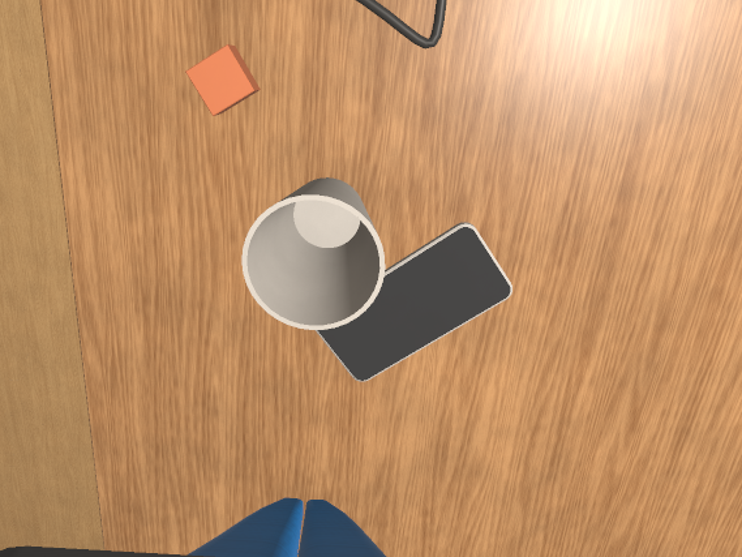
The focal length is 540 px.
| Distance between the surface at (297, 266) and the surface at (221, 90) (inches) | 5.1 inches |
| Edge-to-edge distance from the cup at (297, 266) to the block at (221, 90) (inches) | 2.8 inches |
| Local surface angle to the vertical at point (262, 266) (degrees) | 6 degrees |
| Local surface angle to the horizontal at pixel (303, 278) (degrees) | 84 degrees |
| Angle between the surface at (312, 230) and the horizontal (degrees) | 0 degrees |
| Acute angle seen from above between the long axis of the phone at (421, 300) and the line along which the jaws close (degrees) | 38 degrees |
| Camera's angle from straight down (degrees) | 21 degrees |
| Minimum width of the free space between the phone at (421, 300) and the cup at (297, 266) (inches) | 1.3 inches |
